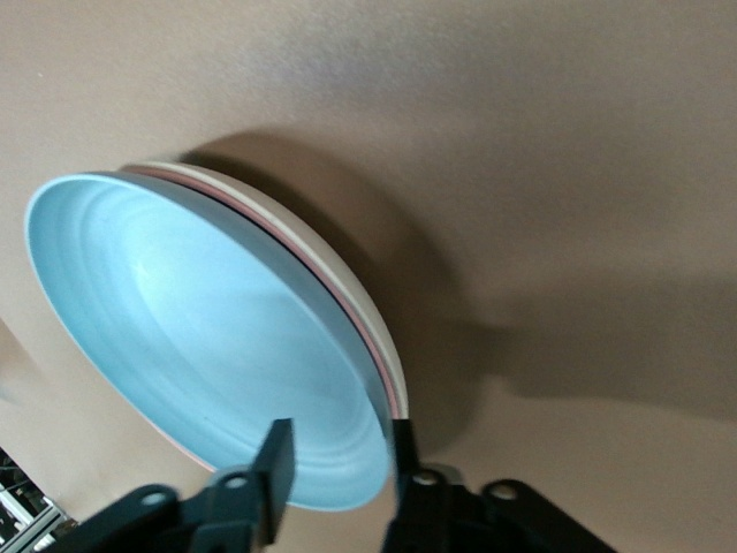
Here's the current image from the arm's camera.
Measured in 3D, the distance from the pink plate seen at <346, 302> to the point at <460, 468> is 12.4 cm.
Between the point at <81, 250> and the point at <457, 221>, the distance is 17.9 cm.
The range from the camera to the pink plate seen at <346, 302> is 15.1 cm.
